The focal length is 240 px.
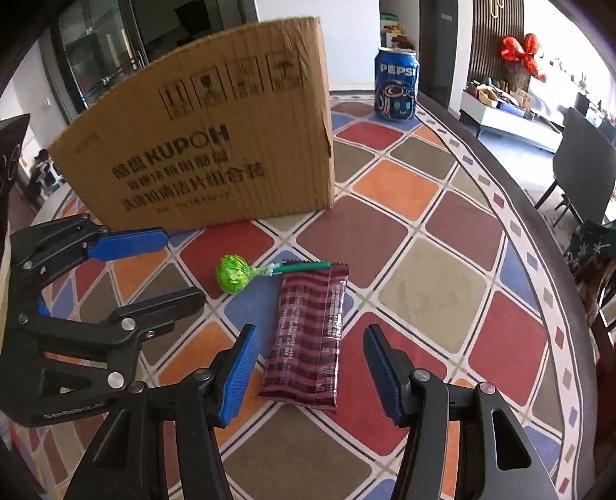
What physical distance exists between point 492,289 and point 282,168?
0.177 metres

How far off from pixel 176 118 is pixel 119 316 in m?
0.114

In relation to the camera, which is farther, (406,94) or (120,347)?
(406,94)

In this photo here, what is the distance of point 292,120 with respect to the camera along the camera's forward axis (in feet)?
0.392

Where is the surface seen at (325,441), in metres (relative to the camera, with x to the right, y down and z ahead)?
(0.008, 0.099, 0.106)

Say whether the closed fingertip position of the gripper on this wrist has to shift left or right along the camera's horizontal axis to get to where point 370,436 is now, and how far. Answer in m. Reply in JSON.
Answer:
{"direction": "right", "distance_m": 0.032}

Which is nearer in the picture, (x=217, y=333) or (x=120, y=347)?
(x=120, y=347)

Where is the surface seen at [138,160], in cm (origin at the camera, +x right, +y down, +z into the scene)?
(-12.2, -7.4, 12.2)

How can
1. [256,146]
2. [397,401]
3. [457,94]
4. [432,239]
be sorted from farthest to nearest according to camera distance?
[457,94]
[432,239]
[256,146]
[397,401]

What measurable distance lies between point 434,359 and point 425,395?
7.6 cm

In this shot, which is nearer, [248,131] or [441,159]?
[248,131]

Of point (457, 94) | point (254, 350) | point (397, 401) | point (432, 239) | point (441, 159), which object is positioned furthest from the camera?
point (457, 94)

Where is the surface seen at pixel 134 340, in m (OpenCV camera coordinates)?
(-0.074, 0.032, 0.076)

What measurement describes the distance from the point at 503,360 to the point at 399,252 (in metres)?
0.113

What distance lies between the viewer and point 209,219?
0.188 metres

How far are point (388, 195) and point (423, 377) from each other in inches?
6.60

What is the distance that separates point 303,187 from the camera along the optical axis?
0.552 ft

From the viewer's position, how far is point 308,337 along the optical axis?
5.23 inches

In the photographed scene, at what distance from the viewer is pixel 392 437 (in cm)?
10.2

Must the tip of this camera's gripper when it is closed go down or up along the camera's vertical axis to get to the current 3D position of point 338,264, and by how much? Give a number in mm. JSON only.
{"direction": "up", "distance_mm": 37}

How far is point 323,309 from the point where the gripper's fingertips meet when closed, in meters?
0.017

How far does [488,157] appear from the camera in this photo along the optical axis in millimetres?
225

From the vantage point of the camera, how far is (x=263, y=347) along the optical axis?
14.0cm

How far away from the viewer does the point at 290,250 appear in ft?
0.583

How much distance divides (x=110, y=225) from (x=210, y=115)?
0.524 feet

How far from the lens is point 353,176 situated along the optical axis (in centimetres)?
21.7

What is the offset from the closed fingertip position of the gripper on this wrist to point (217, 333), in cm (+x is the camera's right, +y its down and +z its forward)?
(-6.5, 1.0, 1.8)
